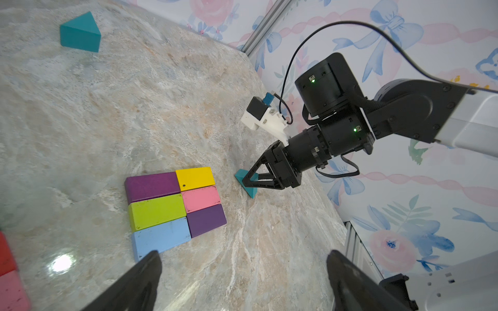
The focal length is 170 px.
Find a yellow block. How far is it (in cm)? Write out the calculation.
Position in the image: (153, 212)
Endpoints: (153, 198), (159, 223)
Size in the image = √((159 − 153)² + (223 − 198)²) = 26 px
Actual size ≈ 2.9 cm
Depth = focal length × actual size / size in the image = 170 × 2.9 / 26 = 19.0 cm
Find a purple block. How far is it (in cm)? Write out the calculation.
Position in the image: (205, 219)
Endpoints: (188, 226), (224, 215)
Size in the image = √((224 − 188)² + (226 − 215)²) = 38 px
Actual size ≈ 5.6 cm
Depth = focal length × actual size / size in the image = 170 × 5.6 / 38 = 25.1 cm
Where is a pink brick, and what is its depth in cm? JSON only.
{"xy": [201, 198], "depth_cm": 25.6}
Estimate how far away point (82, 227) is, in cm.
17.1
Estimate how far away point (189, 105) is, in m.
0.345
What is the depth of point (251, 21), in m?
0.598
